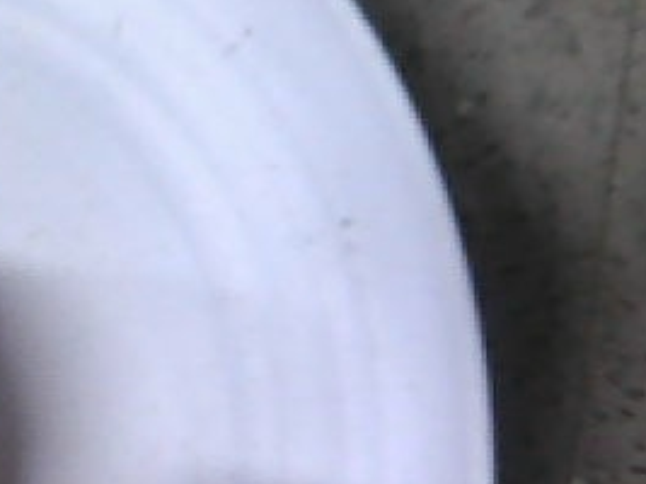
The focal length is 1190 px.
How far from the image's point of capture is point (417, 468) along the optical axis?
5.71 inches

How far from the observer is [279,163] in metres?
0.170

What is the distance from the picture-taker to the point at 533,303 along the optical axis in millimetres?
171

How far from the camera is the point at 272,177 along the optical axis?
171 millimetres

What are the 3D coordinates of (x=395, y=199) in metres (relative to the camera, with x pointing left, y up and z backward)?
(-0.009, 0.005, -0.150)

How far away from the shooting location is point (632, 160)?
0.174 metres

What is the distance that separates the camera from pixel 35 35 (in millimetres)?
190

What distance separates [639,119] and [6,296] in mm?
99

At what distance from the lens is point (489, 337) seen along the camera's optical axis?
0.562ft

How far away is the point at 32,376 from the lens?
18.0cm

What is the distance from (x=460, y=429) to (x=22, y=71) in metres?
0.094

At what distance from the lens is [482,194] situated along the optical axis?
0.177m

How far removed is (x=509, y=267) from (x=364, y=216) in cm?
2.9

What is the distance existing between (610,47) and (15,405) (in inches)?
4.09

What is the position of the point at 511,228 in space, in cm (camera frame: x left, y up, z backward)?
(-2.8, 0.2, -17.5)

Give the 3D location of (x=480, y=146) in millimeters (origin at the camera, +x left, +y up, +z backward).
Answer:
(-24, 14, -179)

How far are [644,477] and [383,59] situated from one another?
6.7 cm

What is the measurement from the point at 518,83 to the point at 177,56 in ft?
0.167
